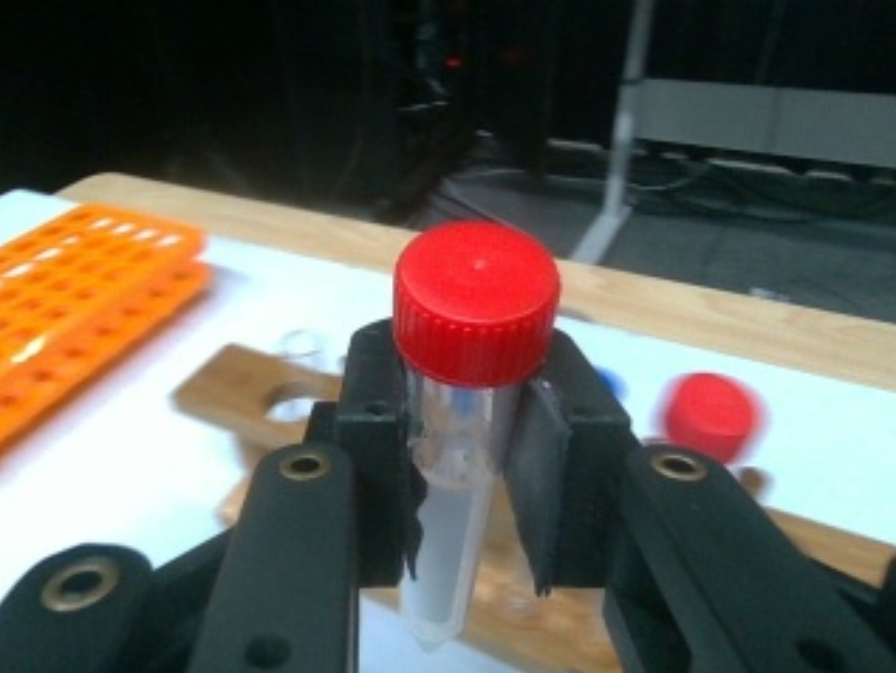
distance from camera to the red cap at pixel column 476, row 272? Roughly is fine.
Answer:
around 8 cm
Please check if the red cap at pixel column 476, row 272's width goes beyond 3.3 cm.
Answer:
no
